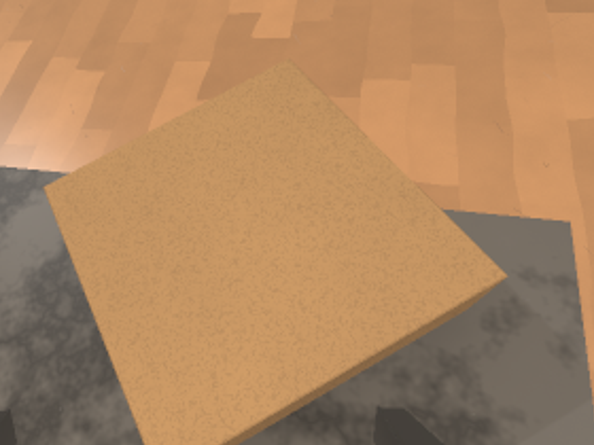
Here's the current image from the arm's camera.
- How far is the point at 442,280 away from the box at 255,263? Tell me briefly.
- Somewhere around 7.9 centimetres.
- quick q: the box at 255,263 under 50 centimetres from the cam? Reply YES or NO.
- YES.
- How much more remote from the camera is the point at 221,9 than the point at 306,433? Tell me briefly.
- 16.8 centimetres behind.
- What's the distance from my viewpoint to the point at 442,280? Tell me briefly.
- It's about 18.5 centimetres away.
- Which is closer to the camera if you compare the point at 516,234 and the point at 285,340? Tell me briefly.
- Going with the point at 285,340.
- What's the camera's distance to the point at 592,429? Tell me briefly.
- About 19.9 centimetres.
